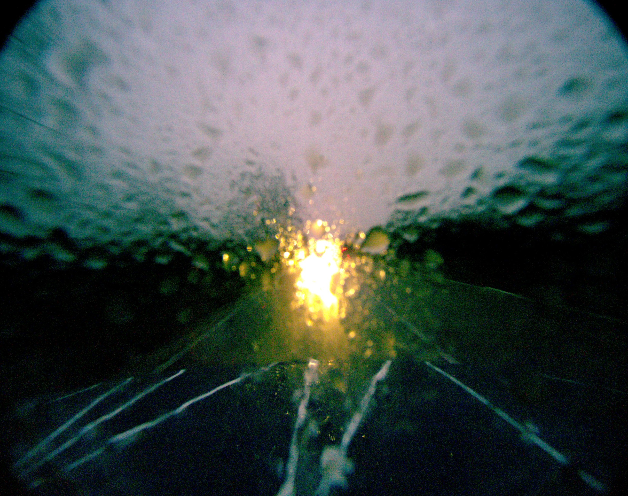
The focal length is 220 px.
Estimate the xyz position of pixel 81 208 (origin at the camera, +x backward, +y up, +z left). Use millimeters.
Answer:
(-6864, 1319, 7285)

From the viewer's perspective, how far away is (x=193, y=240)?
11425 millimetres

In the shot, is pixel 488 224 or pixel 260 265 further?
pixel 260 265

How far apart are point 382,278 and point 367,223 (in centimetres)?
968

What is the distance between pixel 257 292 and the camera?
9.07 m

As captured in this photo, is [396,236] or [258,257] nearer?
[258,257]

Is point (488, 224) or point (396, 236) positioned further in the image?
point (396, 236)

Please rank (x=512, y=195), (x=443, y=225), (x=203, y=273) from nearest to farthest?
(x=203, y=273) < (x=512, y=195) < (x=443, y=225)

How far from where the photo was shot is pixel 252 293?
8985 millimetres

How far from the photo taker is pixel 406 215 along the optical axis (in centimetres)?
3224

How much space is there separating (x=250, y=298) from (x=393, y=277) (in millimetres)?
7312

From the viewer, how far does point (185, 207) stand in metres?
9.92

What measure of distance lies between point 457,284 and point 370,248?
3388 centimetres

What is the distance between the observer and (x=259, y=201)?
25.4 metres

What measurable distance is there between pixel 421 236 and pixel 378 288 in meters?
15.2

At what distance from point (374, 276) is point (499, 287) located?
17.8ft

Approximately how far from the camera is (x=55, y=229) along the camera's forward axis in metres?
6.53

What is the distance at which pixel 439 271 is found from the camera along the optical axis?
47.0ft

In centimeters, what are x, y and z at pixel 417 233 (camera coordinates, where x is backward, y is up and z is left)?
(-2464, 188, -1137)

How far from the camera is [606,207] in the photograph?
830cm

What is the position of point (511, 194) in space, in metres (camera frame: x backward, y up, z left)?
(-12.49, 3.15, -11.09)

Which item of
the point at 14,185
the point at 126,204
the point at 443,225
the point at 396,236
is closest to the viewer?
the point at 14,185

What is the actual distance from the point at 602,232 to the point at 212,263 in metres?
16.8
